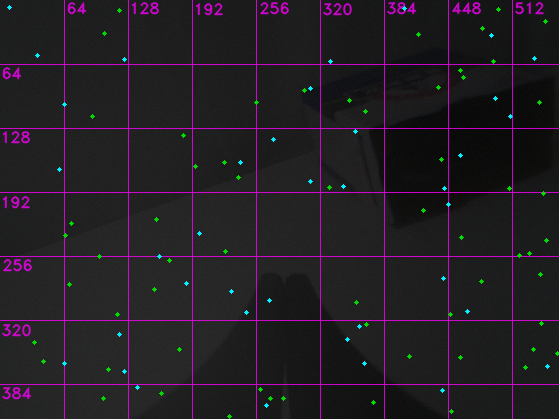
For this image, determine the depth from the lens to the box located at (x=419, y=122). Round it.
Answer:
roughly 0.48 m
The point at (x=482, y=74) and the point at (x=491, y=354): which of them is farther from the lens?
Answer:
the point at (x=482, y=74)
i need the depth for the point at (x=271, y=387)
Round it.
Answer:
roughly 0.07 m
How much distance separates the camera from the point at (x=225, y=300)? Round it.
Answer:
roughly 0.49 m
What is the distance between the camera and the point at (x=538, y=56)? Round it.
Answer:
roughly 0.85 m
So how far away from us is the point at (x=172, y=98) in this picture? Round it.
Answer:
roughly 0.71 m
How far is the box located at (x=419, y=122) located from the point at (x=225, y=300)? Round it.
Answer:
roughly 0.29 m
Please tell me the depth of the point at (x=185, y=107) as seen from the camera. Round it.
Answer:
roughly 0.72 m
